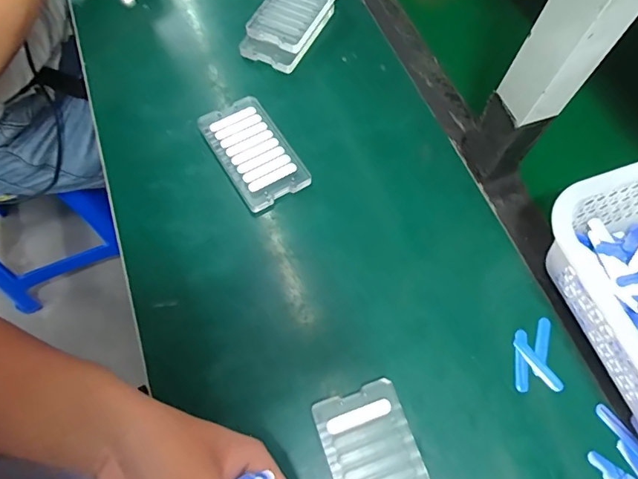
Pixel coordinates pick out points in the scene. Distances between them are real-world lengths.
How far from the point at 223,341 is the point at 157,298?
0.233 feet

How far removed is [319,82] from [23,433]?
0.41 m

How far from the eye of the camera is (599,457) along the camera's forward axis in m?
0.36

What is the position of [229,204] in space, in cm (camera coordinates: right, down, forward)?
(-8.7, -3.4, 43.5)

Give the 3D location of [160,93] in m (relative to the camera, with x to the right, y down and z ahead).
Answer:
(-0.171, -0.158, 0.484)

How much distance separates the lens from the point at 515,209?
44.2 centimetres

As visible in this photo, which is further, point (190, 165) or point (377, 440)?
point (190, 165)

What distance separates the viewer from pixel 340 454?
1.138 feet

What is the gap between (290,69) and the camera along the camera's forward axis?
506mm

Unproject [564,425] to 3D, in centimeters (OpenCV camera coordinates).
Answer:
(19.8, 14.9, 36.9)

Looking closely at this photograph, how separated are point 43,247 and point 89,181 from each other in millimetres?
583

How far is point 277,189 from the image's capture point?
43.6 centimetres

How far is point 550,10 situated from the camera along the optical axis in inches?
12.05

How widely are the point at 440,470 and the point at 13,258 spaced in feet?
4.16

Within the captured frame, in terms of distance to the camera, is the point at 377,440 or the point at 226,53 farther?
the point at 226,53

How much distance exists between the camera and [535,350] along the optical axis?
39.1 cm

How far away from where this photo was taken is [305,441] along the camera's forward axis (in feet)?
1.15

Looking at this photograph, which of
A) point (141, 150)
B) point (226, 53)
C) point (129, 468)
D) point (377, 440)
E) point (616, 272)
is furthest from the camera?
point (226, 53)

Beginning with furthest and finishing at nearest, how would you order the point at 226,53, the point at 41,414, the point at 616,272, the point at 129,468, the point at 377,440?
1. the point at 226,53
2. the point at 616,272
3. the point at 377,440
4. the point at 41,414
5. the point at 129,468

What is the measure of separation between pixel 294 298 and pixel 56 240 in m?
1.09

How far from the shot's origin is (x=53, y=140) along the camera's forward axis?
0.71 meters

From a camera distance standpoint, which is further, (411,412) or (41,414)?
(411,412)

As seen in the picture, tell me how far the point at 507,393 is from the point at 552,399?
0.04m
